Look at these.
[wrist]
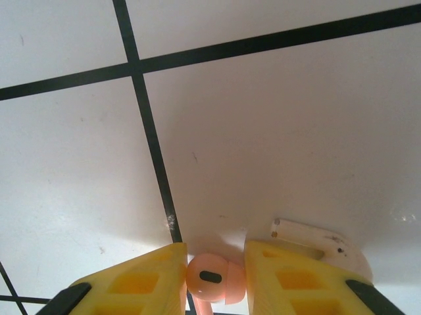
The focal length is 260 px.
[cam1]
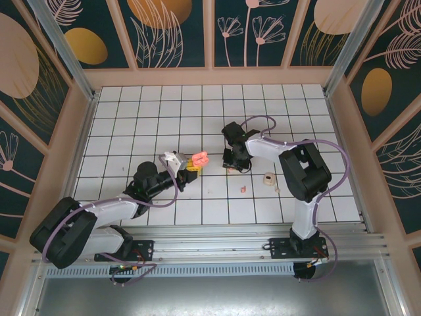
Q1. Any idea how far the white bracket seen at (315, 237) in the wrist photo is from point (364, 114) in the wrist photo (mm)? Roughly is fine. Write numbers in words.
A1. Forty millimetres

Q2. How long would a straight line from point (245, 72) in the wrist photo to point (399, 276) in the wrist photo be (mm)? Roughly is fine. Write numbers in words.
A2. Eighty-one millimetres

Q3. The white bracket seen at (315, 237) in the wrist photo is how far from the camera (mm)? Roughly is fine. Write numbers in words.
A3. Eighty-one millimetres

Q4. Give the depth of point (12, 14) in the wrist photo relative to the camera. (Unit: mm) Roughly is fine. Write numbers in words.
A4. Eighty millimetres

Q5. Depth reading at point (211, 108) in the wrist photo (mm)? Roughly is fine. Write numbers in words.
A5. Seventy-seven millimetres

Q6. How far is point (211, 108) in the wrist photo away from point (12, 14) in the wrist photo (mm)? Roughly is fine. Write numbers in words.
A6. Sixty-nine millimetres

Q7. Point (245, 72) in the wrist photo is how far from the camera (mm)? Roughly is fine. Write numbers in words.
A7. Seventy-one millimetres

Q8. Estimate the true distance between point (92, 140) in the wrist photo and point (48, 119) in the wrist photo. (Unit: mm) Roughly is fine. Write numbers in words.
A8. Eighteen millimetres

